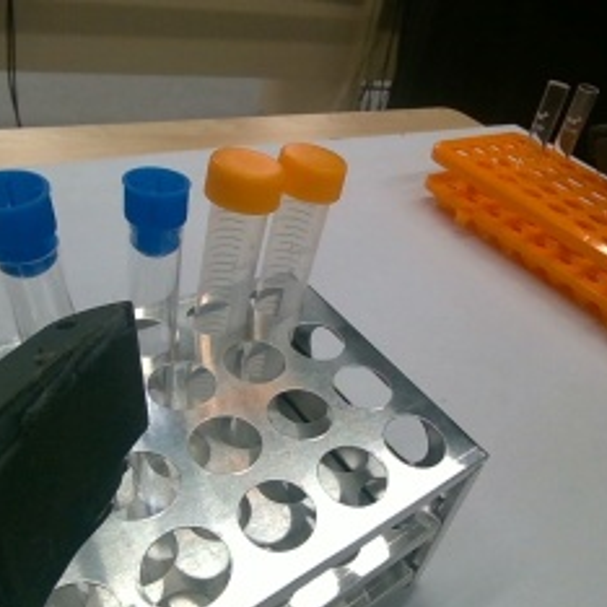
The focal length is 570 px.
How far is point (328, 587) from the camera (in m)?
0.150
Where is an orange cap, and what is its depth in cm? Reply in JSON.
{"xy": [245, 185], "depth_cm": 14.8}
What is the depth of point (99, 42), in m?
1.411
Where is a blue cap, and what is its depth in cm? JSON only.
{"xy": [156, 188], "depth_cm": 14.0}
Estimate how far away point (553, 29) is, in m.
1.260
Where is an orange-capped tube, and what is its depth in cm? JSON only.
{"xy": [312, 164], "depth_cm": 16.4}
